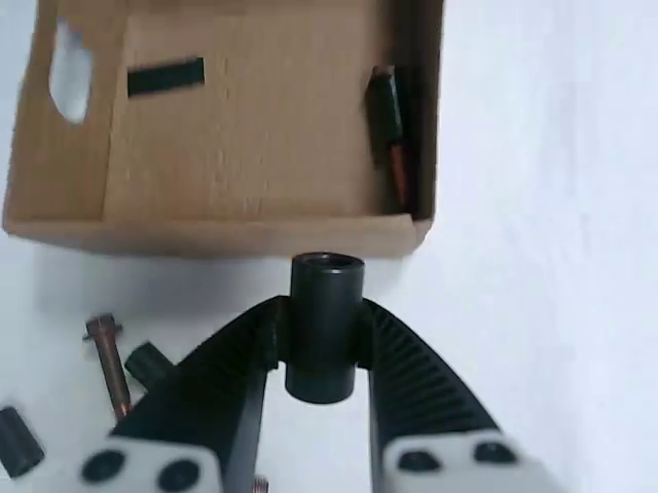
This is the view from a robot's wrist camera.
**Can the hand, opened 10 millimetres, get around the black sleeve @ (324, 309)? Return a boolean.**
false

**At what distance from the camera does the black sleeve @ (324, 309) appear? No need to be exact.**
roughly 126 millimetres

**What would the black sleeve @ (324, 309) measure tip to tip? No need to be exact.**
roughly 43 millimetres

